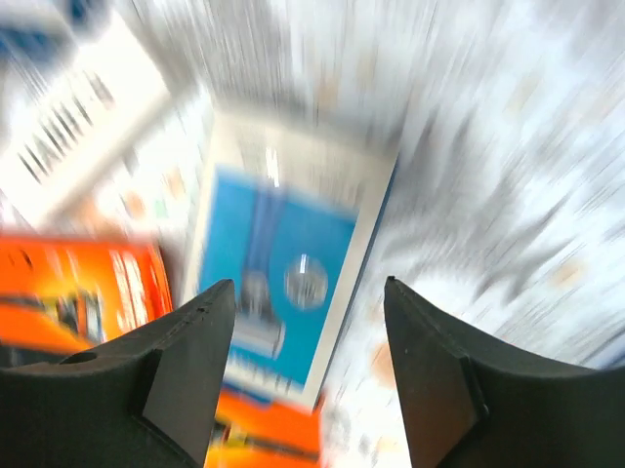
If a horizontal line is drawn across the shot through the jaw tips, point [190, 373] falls below it.
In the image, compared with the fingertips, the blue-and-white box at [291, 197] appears higher.
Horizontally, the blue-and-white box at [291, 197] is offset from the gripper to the left.
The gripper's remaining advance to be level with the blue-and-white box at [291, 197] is 3.1 inches.
